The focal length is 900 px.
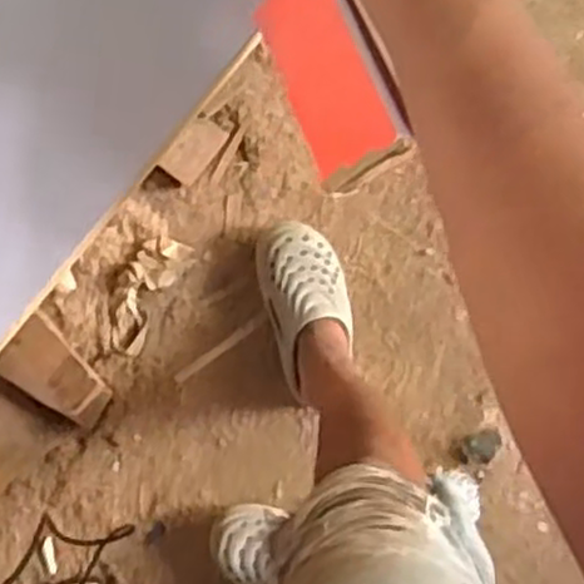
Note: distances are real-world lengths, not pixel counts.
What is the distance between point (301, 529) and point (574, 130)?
551 mm

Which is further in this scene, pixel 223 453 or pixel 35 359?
pixel 223 453

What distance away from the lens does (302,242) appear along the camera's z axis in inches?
51.43

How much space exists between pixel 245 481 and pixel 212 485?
5.1cm

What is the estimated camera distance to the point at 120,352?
1385 millimetres

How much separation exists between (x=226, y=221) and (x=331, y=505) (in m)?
0.68

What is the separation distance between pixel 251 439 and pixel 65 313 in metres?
0.34

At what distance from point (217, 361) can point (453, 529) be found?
66.7 cm

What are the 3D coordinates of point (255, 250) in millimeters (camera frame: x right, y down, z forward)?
(-57, -65, 1370)

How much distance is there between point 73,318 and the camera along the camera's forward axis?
4.497ft

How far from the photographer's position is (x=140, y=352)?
1386mm

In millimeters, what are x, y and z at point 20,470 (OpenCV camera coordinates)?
(-413, 271, 1378)

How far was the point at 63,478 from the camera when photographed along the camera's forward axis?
1.39m

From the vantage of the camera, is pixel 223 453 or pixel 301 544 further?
pixel 223 453

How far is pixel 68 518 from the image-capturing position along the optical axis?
139.6 cm

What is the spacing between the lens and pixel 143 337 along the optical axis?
4.534ft

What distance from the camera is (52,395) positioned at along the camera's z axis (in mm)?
1254

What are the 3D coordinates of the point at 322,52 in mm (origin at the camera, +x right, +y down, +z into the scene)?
(16, -127, 471)

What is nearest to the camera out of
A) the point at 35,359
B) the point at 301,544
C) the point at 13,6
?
the point at 13,6

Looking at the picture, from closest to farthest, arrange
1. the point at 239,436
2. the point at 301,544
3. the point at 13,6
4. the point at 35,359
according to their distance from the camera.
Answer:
the point at 13,6, the point at 301,544, the point at 35,359, the point at 239,436

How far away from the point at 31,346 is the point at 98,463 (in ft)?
0.80

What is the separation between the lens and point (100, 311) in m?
1.37
